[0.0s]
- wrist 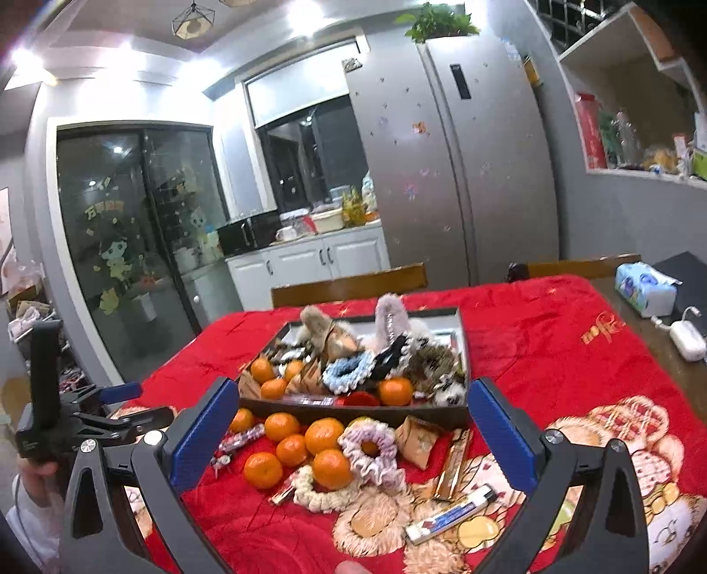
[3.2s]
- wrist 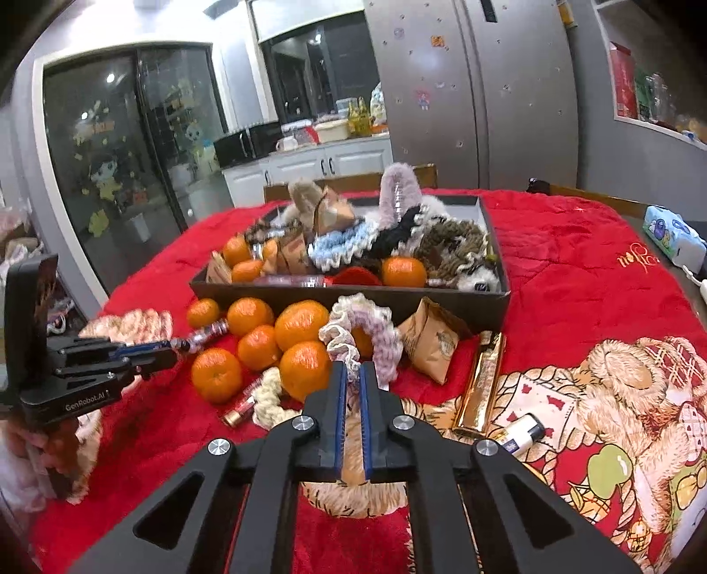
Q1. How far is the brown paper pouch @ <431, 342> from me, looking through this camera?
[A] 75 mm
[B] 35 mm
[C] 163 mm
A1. C

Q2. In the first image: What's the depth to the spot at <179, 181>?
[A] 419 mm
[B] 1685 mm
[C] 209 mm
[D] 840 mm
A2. B

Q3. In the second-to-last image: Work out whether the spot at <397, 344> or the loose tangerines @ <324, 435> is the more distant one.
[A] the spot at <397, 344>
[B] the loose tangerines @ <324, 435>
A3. A

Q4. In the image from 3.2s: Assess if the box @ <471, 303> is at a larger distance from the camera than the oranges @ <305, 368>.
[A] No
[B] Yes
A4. B

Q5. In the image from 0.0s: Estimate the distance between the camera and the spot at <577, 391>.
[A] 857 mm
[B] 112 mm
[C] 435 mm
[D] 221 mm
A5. D

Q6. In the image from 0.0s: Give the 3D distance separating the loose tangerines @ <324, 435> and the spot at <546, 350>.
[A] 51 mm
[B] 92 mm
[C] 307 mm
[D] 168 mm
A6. C

